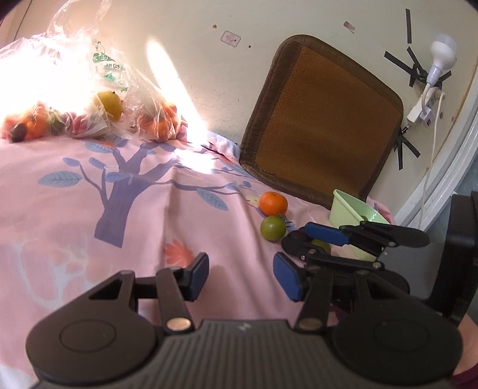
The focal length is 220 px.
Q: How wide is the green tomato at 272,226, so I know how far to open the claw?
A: 0.028m
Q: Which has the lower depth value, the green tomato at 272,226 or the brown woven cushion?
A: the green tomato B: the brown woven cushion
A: A
